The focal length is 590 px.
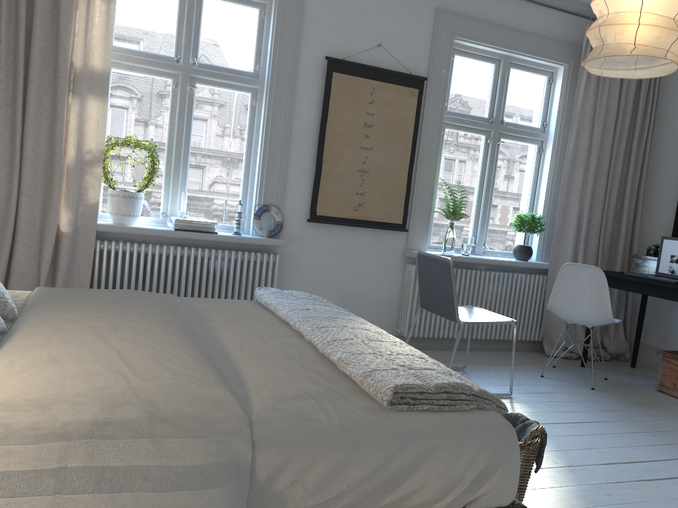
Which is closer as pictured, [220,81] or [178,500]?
[178,500]

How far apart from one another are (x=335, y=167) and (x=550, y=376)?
212 centimetres

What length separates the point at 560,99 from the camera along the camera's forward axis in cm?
477

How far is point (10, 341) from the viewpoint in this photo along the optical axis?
1.50 metres

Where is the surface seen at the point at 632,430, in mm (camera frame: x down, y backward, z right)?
(894, -3155, 1578)

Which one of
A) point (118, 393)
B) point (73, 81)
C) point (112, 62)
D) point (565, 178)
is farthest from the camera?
point (565, 178)

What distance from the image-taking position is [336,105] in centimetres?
406

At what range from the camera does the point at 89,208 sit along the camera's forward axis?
3451mm

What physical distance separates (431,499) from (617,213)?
421 cm

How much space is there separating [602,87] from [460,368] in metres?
2.51

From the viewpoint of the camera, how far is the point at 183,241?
3.86 metres

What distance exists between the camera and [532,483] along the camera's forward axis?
2363 mm

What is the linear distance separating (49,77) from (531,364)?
3747mm

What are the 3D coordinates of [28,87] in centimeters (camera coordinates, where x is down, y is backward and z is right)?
(-97, -321, -170)

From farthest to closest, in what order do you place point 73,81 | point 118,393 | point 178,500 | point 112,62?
point 112,62, point 73,81, point 118,393, point 178,500

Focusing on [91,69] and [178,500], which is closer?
[178,500]

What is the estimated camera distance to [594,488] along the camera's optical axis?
7.80ft

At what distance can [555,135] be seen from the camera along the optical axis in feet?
15.7

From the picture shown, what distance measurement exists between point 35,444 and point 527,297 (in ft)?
13.9

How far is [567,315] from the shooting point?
3998 millimetres

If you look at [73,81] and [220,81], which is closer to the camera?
[73,81]

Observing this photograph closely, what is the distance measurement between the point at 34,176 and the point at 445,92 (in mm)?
2842

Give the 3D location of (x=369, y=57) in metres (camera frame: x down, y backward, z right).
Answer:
(-1.46, -4.15, 0.22)
